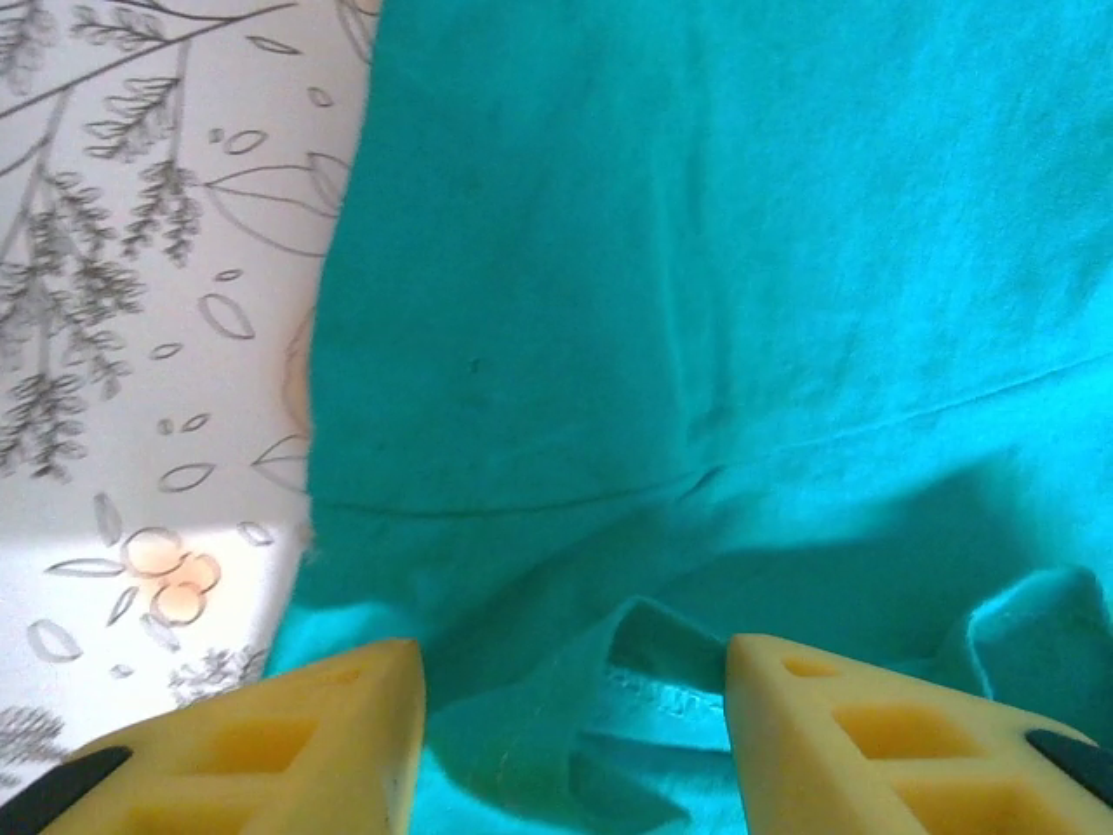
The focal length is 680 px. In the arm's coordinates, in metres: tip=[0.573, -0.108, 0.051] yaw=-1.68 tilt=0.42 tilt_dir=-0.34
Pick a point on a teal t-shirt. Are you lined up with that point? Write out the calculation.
Teal t-shirt: pixel (713, 340)
Where the gripper would land: (559, 610)
Error right in the image: about 0.028 m
Error up in the image: about 0.047 m
Image right, in the arm's axes = (cos(yaw), sin(yaw)) = (cos(-1.68), sin(-1.68)) = (-0.109, -0.994)
Image up, in the arm's axes = (-sin(yaw), cos(yaw)) = (0.994, -0.109)
Move = error right * image right + error up * image up = 0.028 * (-0.109, -0.994) + 0.047 * (0.994, -0.109) = (0.044, -0.033) m
Goal = tip + move = (0.573, -0.108) + (0.044, -0.033) = (0.617, -0.141) m
Length of the move = sqrt(0.044^2 + (-0.033)^2) = 0.055 m
Lined up (within 0.02 m)? 0.055 >= 0.02, so no
